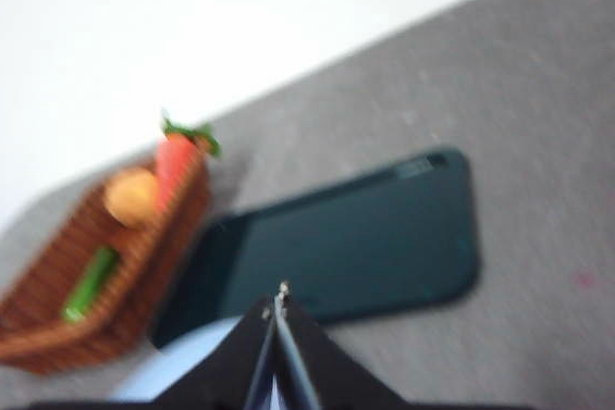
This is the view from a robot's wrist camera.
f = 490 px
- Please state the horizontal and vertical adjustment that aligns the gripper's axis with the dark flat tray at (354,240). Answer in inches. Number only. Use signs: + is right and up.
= [2.4, -3.3]
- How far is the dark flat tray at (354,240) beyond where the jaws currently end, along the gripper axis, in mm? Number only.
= 229
